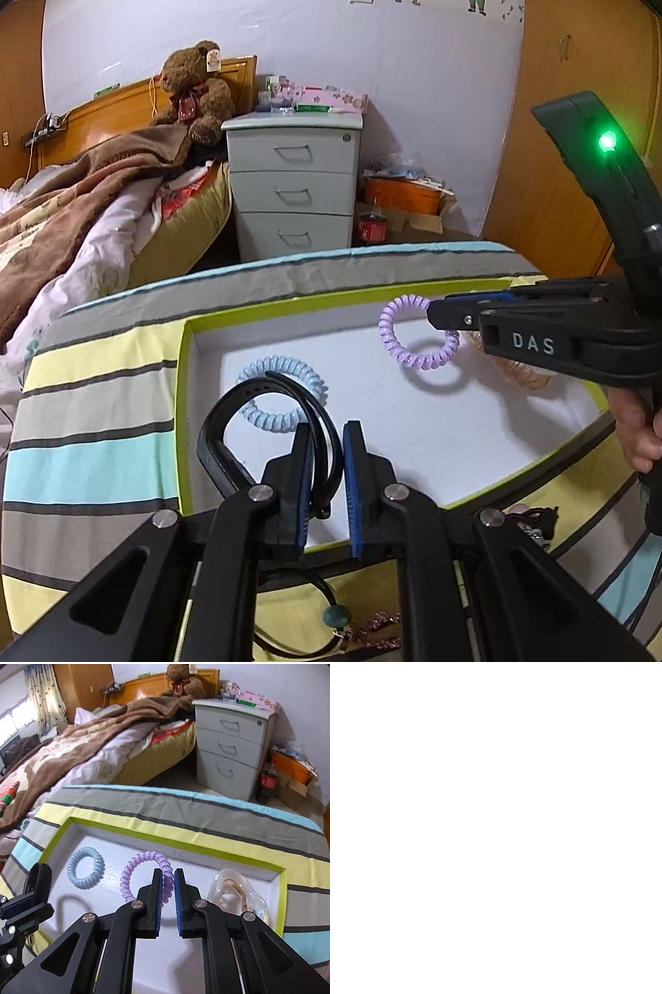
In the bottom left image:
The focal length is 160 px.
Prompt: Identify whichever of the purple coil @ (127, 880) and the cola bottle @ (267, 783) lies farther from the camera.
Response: the cola bottle

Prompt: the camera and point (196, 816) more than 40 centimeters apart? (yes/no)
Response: no

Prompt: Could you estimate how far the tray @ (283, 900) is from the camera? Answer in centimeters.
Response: 10.0 centimeters

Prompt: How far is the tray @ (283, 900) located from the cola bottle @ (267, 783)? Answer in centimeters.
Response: 87.7 centimeters

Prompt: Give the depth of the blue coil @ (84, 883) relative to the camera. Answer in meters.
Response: 0.159 meters

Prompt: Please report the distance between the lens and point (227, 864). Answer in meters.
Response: 0.147 meters

